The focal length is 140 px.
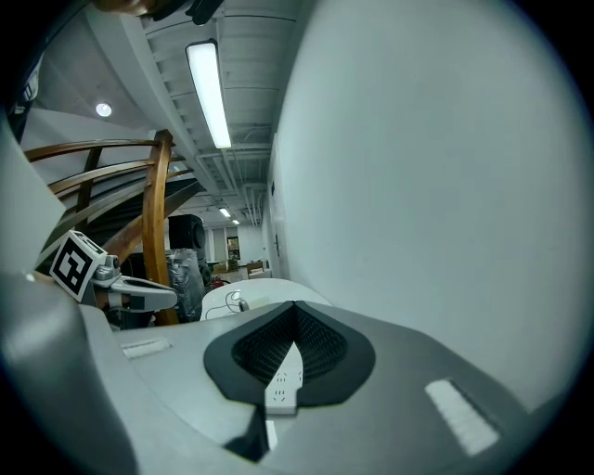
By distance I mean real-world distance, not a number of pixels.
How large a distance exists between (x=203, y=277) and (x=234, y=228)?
6.046ft

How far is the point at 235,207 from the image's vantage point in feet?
11.601

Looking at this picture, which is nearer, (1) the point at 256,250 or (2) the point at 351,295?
(2) the point at 351,295

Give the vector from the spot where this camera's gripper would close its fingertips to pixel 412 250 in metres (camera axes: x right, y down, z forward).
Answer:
(0.215, -0.026, 0.107)

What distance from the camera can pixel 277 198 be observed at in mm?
1454

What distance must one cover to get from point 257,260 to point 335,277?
12.140 feet

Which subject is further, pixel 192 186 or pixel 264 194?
pixel 264 194

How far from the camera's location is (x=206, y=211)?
3.509 m

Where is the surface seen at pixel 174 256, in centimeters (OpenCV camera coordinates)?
(-133.8, 23.6, 125.5)

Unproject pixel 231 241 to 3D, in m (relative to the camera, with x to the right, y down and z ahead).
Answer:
(-1.875, 0.191, 3.817)

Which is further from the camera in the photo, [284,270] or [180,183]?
[180,183]

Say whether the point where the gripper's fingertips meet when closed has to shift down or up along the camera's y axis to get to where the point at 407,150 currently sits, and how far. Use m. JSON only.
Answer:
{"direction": "up", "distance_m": 0.203}

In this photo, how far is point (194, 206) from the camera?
10.878ft

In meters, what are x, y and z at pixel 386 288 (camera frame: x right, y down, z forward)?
(0.200, 0.119, 0.275)

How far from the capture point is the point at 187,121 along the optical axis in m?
1.082

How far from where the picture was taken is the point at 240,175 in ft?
7.235

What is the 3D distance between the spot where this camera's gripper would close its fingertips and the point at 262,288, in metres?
0.781

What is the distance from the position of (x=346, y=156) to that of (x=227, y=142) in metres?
1.504

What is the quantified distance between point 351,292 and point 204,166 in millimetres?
2519

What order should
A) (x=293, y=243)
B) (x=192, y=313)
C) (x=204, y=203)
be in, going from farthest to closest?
(x=204, y=203)
(x=192, y=313)
(x=293, y=243)

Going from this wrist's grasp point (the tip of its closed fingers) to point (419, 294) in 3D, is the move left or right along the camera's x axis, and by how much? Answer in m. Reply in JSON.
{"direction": "right", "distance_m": 0.228}

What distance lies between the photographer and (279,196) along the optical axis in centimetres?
133.6

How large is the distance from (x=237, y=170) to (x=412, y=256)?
2.533 m

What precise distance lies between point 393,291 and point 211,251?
14.278ft

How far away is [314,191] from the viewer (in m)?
0.596

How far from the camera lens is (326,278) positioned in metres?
0.570

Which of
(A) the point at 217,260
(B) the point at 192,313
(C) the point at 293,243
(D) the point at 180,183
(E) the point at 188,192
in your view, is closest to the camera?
(C) the point at 293,243
